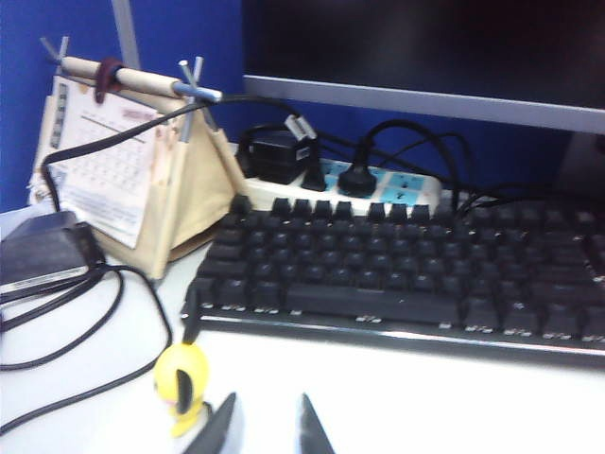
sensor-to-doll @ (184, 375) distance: 212 mm.
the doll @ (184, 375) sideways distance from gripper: Left: 53 mm.
